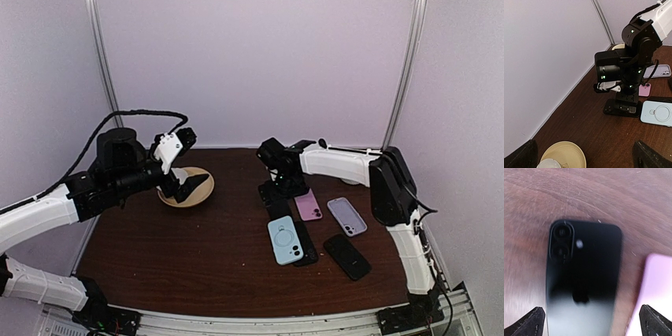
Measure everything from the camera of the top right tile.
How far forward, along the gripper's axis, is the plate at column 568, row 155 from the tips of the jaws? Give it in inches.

7.0 in

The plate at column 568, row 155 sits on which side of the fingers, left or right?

left

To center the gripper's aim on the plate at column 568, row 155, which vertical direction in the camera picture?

down

